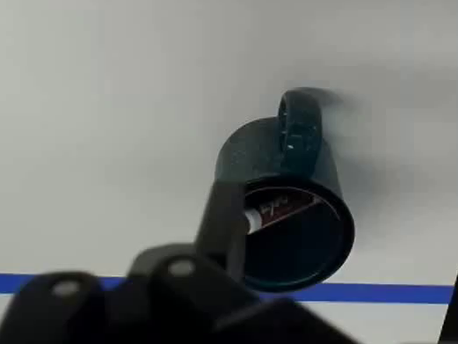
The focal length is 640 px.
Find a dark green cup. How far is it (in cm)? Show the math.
Position in the image: (277, 158)
Opposite edges: (263, 119), (307, 286)
Apparent span = sqrt((307 - 263)**2 + (286 - 119)**2) = 173 px
Physical span ~ 12.8 cm
Depth = focal length * physical span / apparent span = 640 * 12.8 / 173 = 47.4 cm
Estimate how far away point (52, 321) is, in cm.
9.8
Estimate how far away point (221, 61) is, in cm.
47.6
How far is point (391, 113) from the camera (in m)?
0.51
